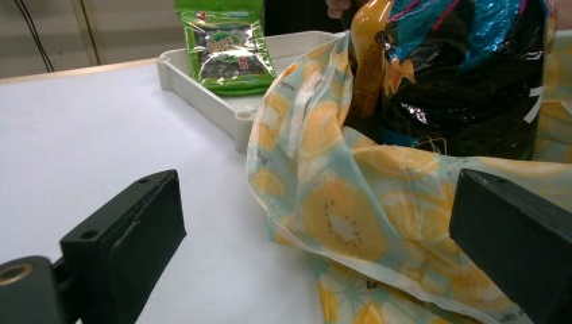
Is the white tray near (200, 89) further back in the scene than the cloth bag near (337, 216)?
yep
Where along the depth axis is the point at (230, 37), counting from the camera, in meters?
0.402 m
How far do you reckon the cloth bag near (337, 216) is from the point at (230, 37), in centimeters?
33.8 cm
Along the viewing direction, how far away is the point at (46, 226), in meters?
0.198 m
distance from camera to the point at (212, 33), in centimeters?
39.3 cm
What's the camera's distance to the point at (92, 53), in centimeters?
137.3 cm
